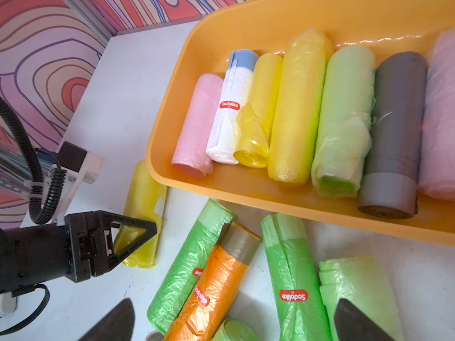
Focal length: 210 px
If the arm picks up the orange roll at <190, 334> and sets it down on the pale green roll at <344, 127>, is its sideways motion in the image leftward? No
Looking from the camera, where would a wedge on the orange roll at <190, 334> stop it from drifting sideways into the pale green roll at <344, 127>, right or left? Right
